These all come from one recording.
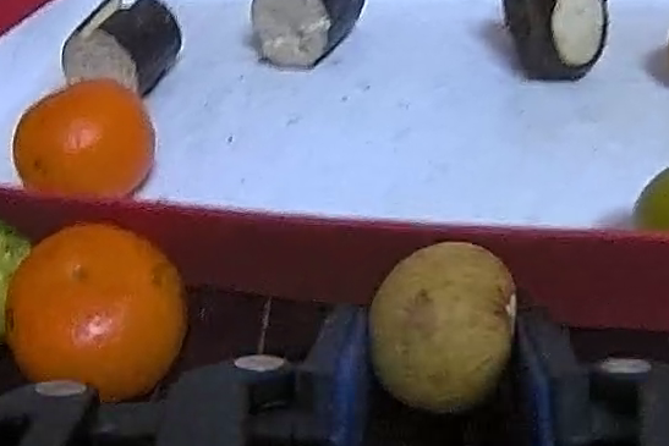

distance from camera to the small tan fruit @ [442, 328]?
0.127 m
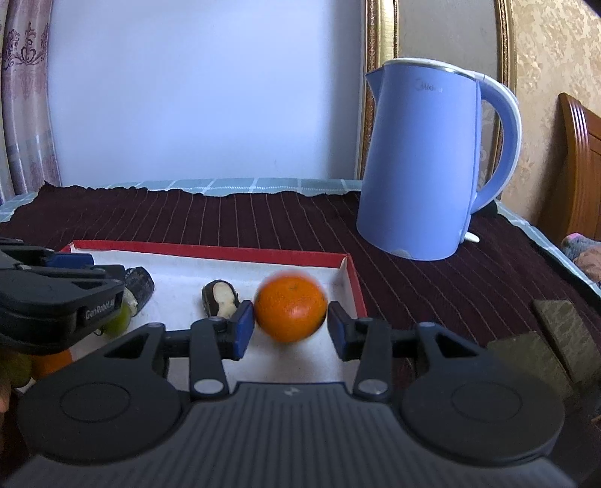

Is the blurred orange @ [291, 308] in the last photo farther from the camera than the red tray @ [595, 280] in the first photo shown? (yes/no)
No
